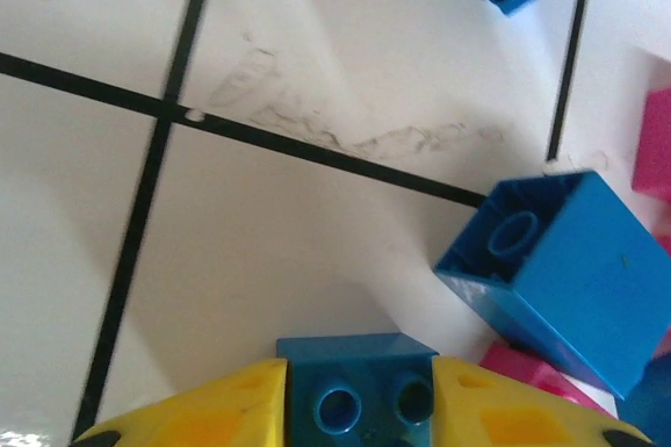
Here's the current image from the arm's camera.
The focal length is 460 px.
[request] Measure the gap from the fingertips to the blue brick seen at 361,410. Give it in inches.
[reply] Something like 0.4 inches.
